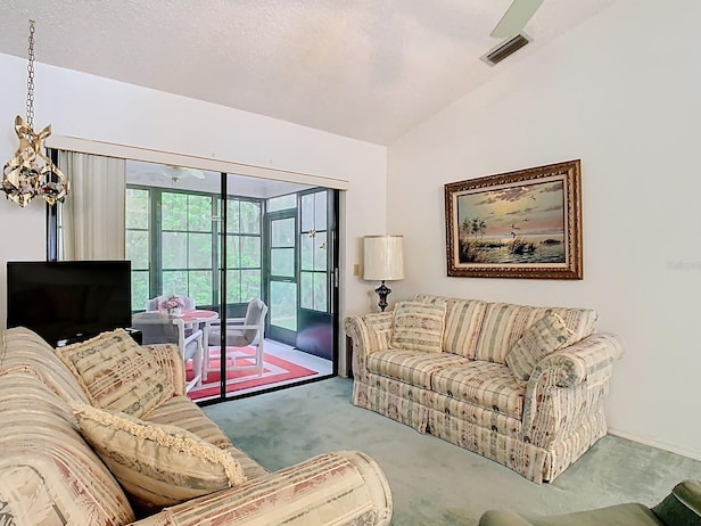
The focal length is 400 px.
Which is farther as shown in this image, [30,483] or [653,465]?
[653,465]

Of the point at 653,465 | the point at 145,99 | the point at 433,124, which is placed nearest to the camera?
the point at 653,465

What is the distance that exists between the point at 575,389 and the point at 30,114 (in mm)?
3826

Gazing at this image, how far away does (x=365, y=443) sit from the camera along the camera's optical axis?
2729mm

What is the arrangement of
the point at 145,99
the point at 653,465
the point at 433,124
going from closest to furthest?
the point at 653,465 → the point at 145,99 → the point at 433,124

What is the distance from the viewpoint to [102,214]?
2.89 meters

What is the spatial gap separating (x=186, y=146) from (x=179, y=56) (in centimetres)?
69

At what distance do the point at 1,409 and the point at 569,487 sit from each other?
2529 mm

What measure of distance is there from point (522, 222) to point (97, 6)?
3.30 m

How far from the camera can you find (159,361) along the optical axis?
2336mm

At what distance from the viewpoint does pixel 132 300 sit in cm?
313

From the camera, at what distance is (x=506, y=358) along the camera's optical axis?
9.69 ft

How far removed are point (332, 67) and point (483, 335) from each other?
2441 mm

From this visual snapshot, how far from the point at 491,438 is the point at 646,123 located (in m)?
2.36

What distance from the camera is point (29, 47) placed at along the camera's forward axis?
247cm

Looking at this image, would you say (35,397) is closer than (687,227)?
Yes

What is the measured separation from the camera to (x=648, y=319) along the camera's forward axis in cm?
277

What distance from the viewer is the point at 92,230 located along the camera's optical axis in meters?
2.85

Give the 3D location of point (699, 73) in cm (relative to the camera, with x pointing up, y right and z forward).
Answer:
(120, 221, 257)

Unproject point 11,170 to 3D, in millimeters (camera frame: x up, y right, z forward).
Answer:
(554, -2024, 2375)

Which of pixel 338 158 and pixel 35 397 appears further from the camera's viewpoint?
pixel 338 158

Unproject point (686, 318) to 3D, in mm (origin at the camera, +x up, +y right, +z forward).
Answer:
(-358, 2177, 2617)

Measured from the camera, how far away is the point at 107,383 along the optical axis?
1.87 m
